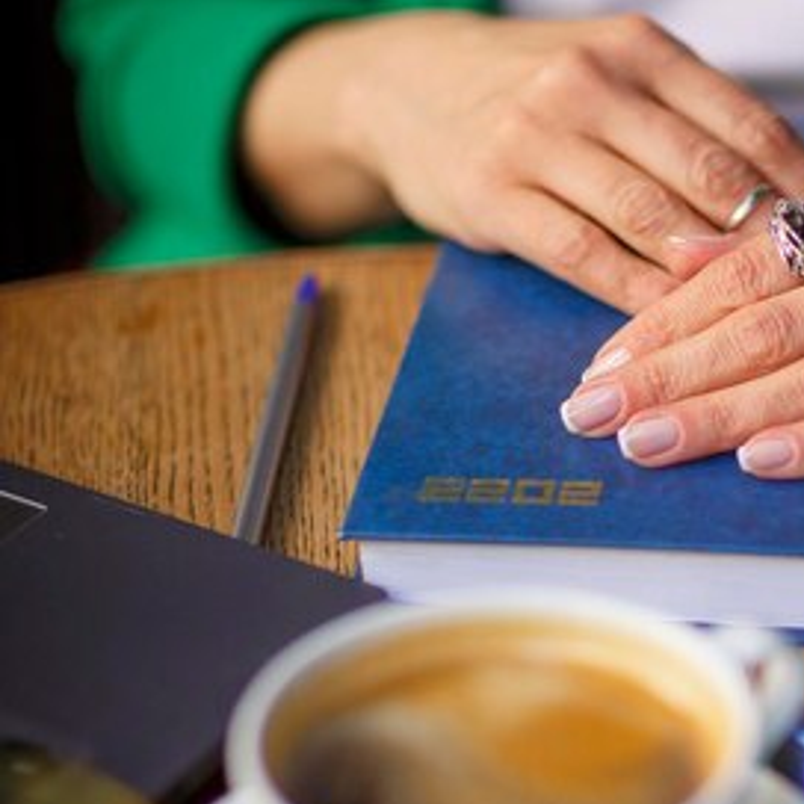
How broad is the blue pen? 8 mm
